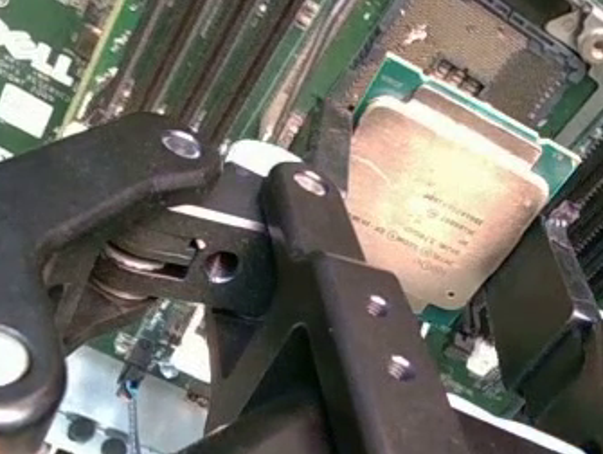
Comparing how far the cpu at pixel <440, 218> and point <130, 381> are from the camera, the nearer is the cpu at pixel <440, 218>.
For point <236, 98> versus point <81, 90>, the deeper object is point <236, 98>.
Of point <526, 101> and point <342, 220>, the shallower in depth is point <342, 220>.
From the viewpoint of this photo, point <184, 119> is twenty centimetres away.
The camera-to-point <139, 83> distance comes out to nineteen centimetres.
